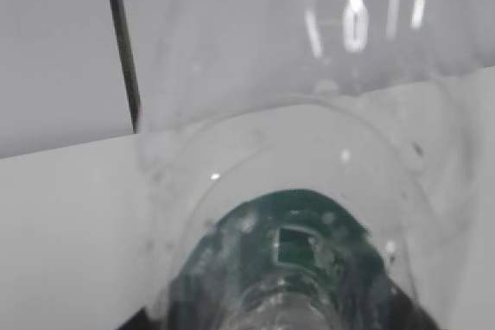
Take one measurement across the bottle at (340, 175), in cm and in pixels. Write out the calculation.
True size ≈ 19.6 cm
Edges: (146, 175), (474, 175)
Size in pixels = 474 − 146 = 328 px
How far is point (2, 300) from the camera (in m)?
0.17
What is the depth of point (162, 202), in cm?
22.7
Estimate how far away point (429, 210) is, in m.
0.23
